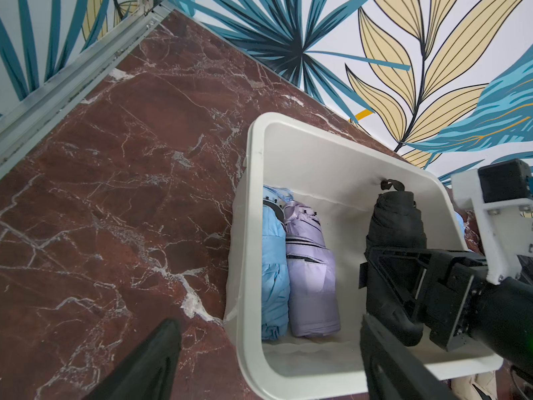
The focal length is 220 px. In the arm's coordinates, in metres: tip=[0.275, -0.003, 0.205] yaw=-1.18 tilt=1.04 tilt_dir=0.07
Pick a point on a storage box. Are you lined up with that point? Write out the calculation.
Storage box: pixel (332, 171)
Going straight down, the gripper lands at: (186, 327)
Error right in the image ≈ 0.133 m
Error up in the image ≈ 0.163 m
Image right, in the arm's axes = (cos(yaw), sin(yaw)) = (cos(-1.18), sin(-1.18)) = (0.381, -0.925)
Image up, in the arm's axes = (-sin(yaw), cos(yaw)) = (0.925, 0.381)
Move = error right × image right + error up × image up = 0.133 × (0.381, -0.925) + 0.163 × (0.925, 0.381) = (0.201, -0.061) m
New position = tip + move = (0.275, -0.003) + (0.201, -0.061) = (0.476, -0.064) m
Length of the move = √(0.201² + (-0.061)²) = 0.210 m
Lined up (within 0.02 m)? 0.210 ≥ 0.02, so no
